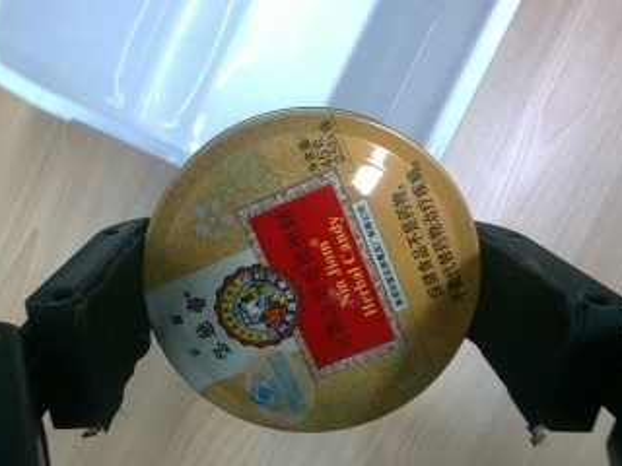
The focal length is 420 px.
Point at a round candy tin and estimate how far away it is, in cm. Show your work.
Pixel: (313, 276)
Edge pixels: (144, 269), (479, 269)
Span in the image = 479 - 144 = 335 px
Real span: about 6.8 cm
Depth = focal length * real span / span in the image = 420 * 6.8 / 335 = 8.5 cm
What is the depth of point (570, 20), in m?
0.26
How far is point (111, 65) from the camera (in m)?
0.26
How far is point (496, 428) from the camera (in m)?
0.26
